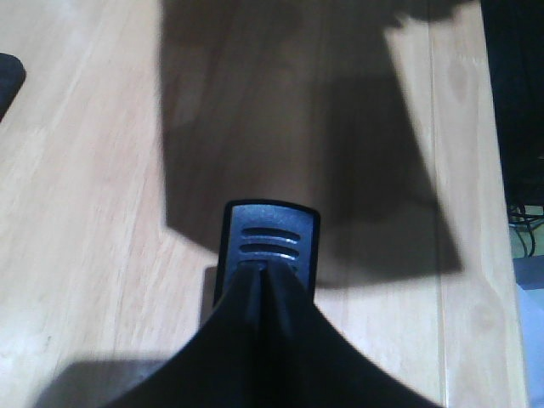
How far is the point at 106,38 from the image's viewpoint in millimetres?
283

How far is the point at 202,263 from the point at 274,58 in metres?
0.146

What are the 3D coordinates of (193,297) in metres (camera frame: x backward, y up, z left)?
(-0.203, -0.054, 0.032)

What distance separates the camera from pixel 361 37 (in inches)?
11.47

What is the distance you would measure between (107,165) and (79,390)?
0.372 feet

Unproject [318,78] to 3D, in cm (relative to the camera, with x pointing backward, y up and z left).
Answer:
(-27.0, 7.0, -3.8)

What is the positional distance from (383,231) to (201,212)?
0.098 metres

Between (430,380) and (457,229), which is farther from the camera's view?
(457,229)

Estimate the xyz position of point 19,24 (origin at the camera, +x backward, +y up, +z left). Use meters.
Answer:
(-0.287, 0.111, 0.164)

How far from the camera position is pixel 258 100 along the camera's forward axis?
10.23 inches

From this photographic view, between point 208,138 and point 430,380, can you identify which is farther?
point 208,138

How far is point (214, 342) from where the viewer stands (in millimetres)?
76

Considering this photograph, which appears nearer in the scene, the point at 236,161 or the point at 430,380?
the point at 430,380

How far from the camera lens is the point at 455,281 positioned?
0.697 ft

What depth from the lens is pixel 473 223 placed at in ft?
0.748

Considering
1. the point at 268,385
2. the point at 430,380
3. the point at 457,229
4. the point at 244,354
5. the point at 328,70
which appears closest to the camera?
the point at 244,354

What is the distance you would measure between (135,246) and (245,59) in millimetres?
140

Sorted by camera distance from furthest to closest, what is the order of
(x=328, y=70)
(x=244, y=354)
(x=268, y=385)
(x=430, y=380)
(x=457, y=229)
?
(x=328, y=70)
(x=457, y=229)
(x=430, y=380)
(x=268, y=385)
(x=244, y=354)

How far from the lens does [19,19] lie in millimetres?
288

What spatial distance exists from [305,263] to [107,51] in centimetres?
22.0

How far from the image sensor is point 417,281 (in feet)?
0.694

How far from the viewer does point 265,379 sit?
0.100 metres

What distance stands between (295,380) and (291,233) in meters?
0.063
